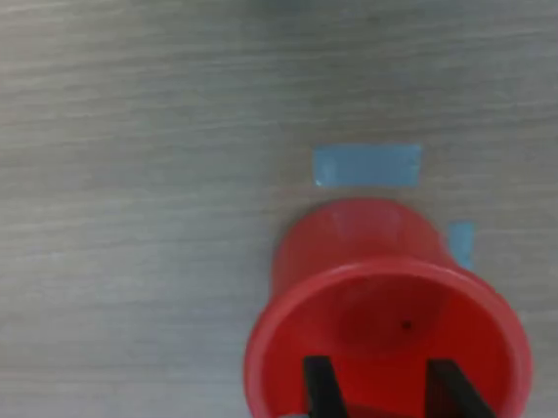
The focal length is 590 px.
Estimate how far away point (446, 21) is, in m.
0.23
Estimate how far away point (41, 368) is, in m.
0.30
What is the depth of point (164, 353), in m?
0.29
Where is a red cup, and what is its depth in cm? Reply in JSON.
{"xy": [372, 295], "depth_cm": 26.6}
